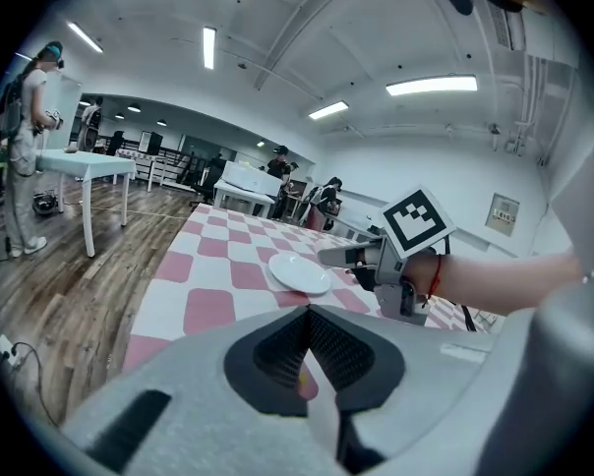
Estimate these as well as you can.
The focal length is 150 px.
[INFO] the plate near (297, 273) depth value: 13.3 in
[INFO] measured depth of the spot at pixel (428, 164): 82.2 in
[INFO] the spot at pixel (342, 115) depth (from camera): 120.7 in
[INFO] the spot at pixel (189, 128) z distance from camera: 140.8 in
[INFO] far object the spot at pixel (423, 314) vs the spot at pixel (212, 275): The spot at pixel (212, 275)
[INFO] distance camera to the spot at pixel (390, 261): 5.9 in
